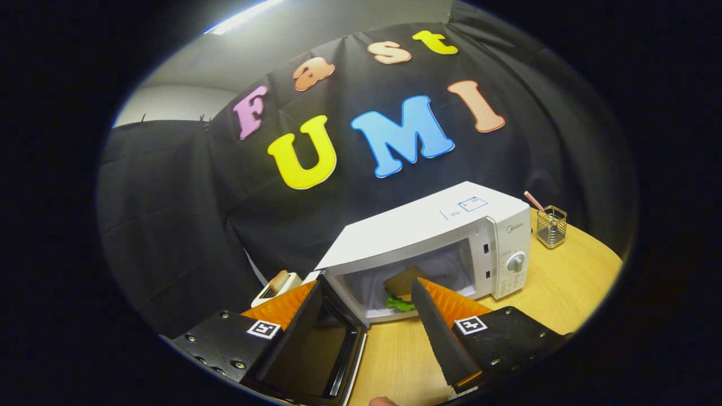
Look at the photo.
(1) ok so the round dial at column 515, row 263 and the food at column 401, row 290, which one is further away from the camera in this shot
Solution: the food
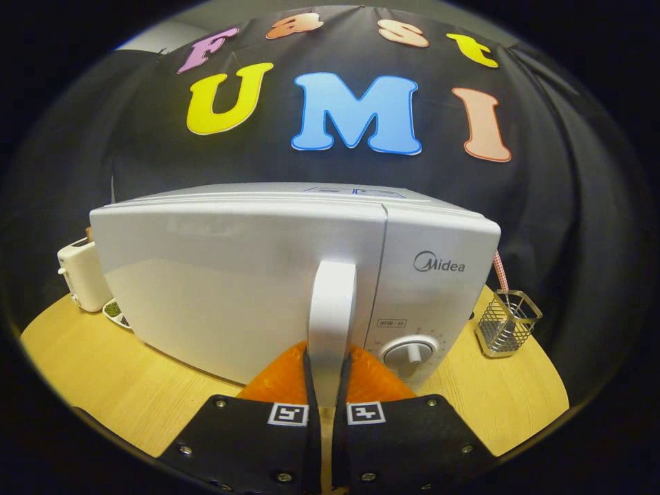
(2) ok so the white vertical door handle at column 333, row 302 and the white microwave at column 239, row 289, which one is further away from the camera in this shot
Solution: the white microwave
